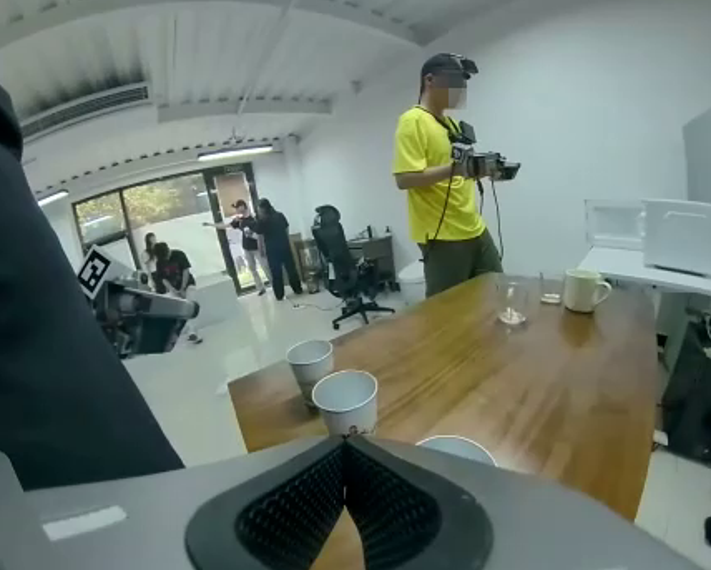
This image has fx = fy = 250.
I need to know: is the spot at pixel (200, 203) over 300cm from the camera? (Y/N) Y
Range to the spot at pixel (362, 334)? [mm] 599mm, roughly.
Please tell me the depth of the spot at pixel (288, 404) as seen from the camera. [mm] Looks like 377mm.
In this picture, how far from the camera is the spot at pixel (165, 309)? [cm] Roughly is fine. It's about 28cm away.
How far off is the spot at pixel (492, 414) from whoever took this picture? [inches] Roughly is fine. Roughly 11in from the viewpoint.
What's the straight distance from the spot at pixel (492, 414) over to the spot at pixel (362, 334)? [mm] Looks like 357mm.
